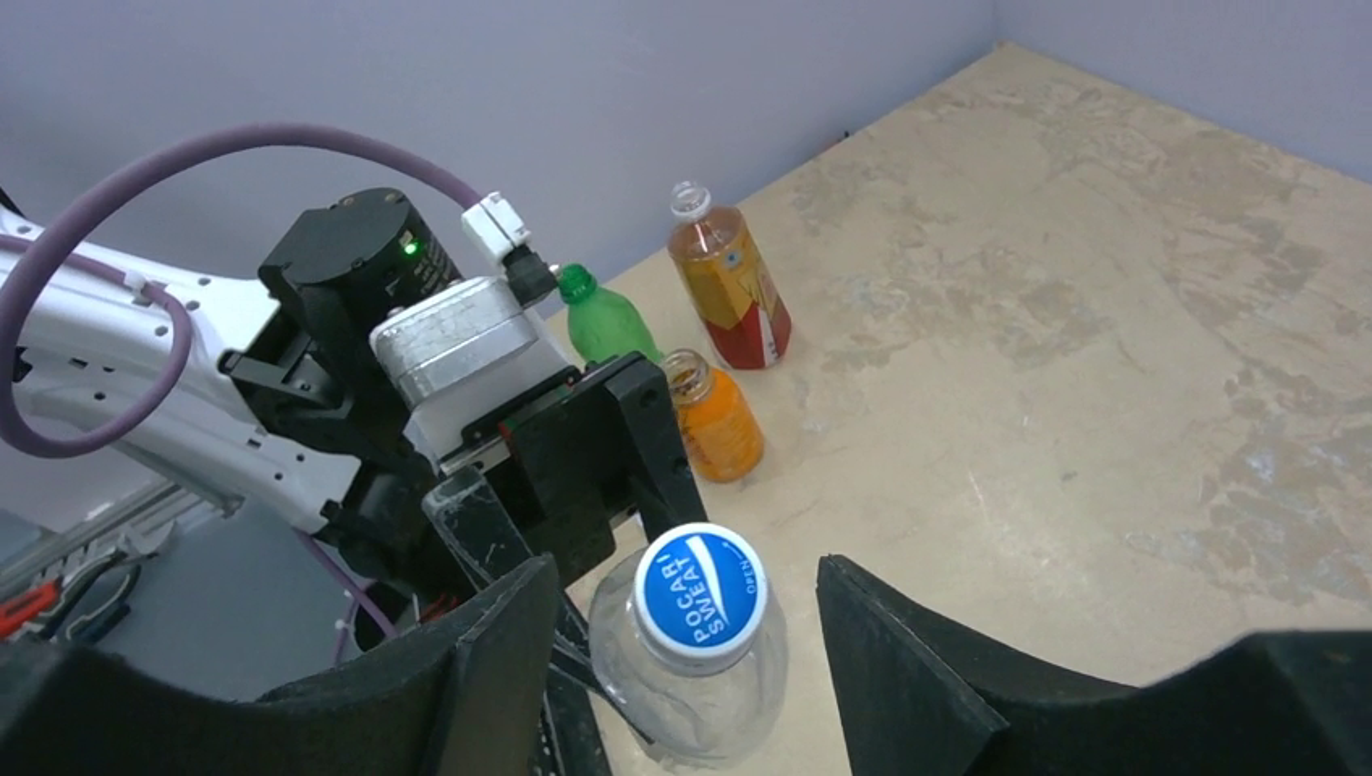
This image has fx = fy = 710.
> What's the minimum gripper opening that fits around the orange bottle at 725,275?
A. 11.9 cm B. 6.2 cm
B.
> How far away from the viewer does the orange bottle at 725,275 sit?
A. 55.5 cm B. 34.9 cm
A.
